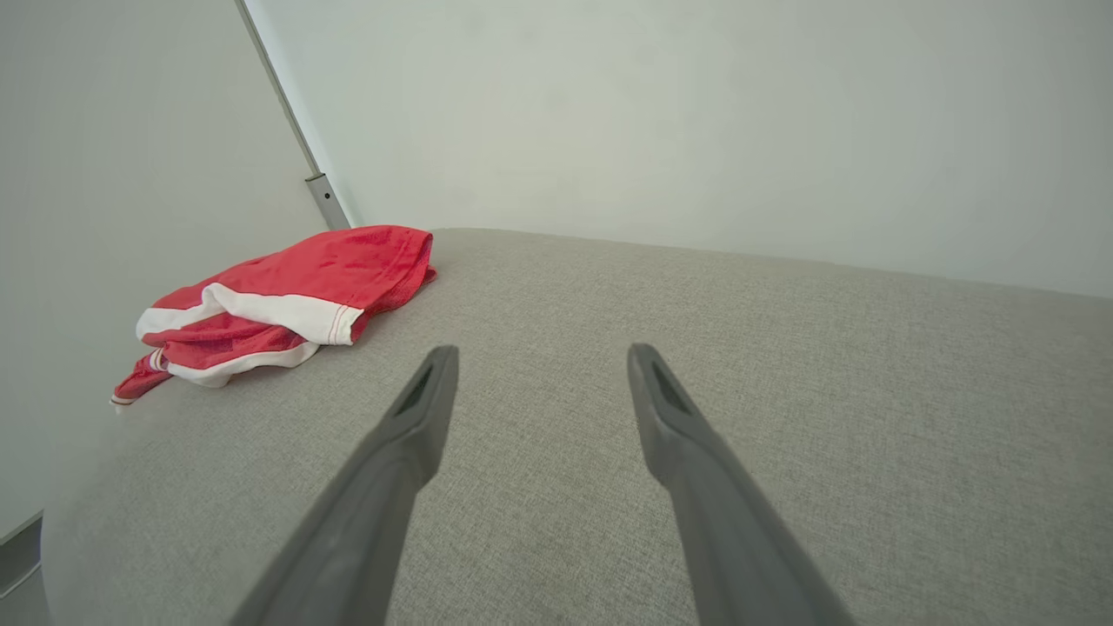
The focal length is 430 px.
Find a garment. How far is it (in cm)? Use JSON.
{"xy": [278, 305], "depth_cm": 33.0}
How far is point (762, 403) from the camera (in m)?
0.209
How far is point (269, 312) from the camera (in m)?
0.330
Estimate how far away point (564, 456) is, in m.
0.206
